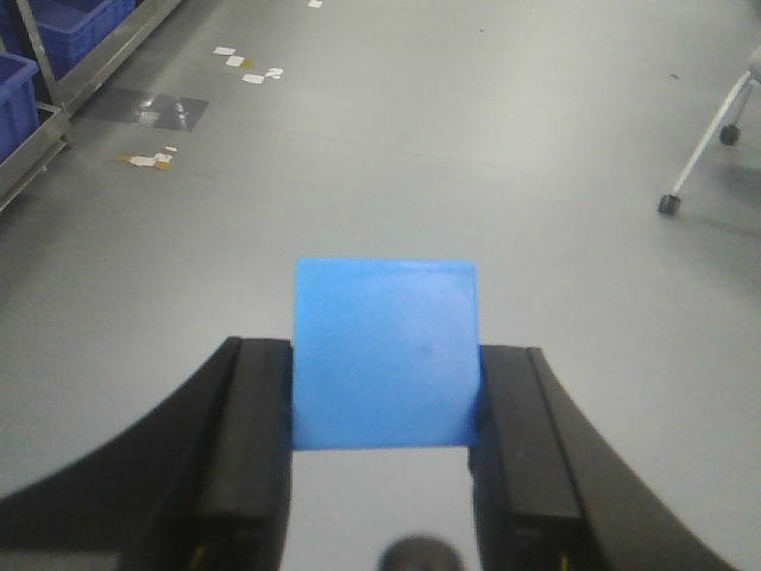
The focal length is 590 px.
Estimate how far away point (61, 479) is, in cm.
8.3
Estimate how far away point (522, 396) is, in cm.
11.2
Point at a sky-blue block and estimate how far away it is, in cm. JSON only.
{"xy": [387, 365], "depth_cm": 12.0}
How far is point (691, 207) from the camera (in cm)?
167.9
